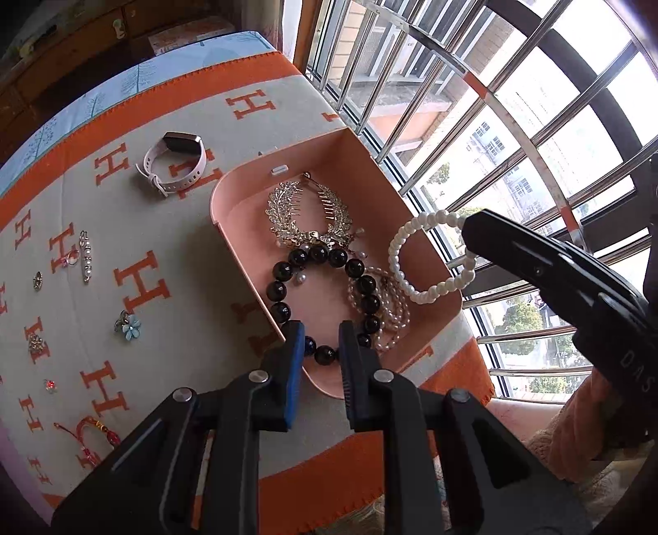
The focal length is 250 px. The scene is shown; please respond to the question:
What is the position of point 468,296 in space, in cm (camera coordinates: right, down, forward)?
(40.0, 10.6, 60.9)

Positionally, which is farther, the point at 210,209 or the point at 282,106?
the point at 282,106

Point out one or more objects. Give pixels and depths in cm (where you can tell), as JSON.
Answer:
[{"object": "black bead bracelet", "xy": [284, 288]}, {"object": "pearl bar brooch", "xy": [86, 255]}, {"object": "white pearl bracelet", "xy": [411, 263]}, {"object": "pale pink smartwatch", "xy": [177, 164], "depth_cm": 20.6}, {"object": "pink tray", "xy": [246, 222], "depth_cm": 20.1}, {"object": "gold leaf hair comb", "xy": [308, 214], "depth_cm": 20.7}]

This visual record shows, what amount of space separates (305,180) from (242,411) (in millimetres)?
196

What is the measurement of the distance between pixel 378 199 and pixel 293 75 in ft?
0.739

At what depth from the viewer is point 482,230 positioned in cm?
8.9

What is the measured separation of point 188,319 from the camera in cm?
17.3

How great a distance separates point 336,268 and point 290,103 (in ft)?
0.666

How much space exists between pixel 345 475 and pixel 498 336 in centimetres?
57.4

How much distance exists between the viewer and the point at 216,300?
182 millimetres

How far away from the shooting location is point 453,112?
42.2 centimetres

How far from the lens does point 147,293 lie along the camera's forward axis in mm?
170

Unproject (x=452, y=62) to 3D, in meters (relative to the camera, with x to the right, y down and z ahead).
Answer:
(0.245, -0.369, 0.321)

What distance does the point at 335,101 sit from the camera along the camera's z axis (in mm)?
738

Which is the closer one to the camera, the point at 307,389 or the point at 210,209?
the point at 210,209

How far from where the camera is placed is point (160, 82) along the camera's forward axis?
9.24 inches

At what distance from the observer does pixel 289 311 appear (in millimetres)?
180

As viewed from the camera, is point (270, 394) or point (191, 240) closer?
point (270, 394)
